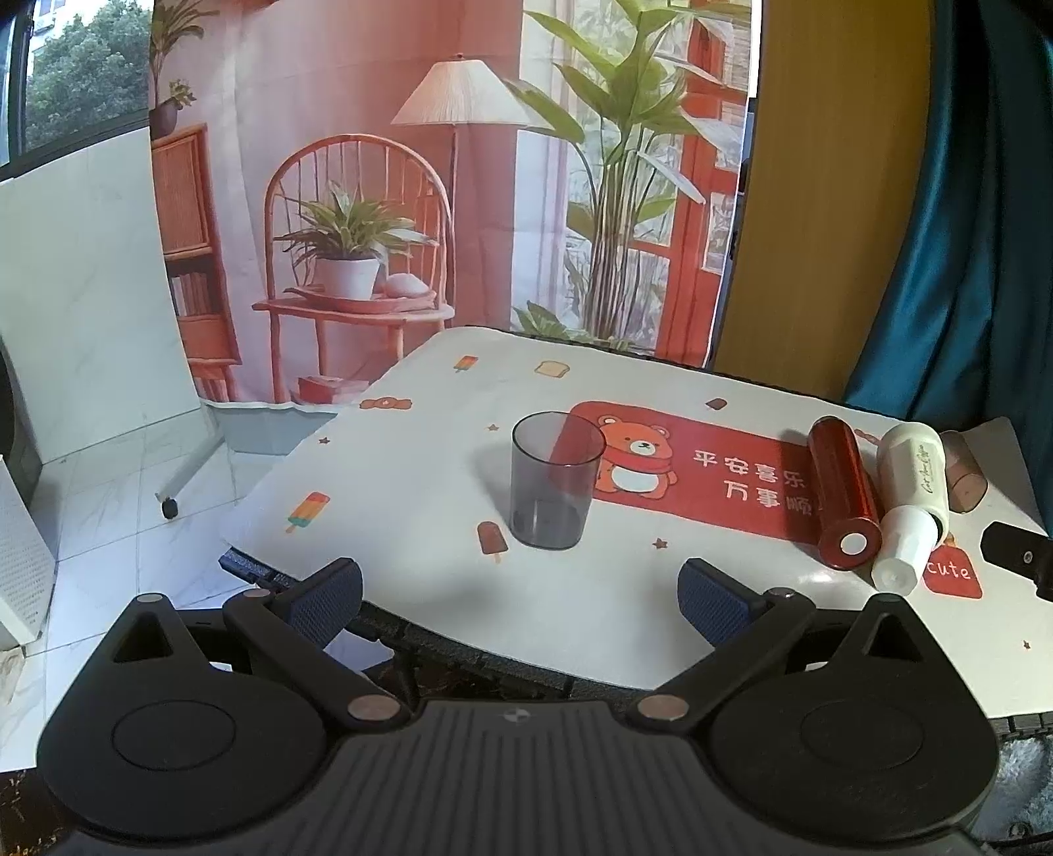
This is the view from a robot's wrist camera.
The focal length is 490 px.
Question: Does the cream bottle located at (912,482) fall inside the right half of the frame?
Answer: Yes

Question: From the camera's view, is the claim 'the cream bottle located at (912,482) is not left of the cup' mistaken?
Answer: No

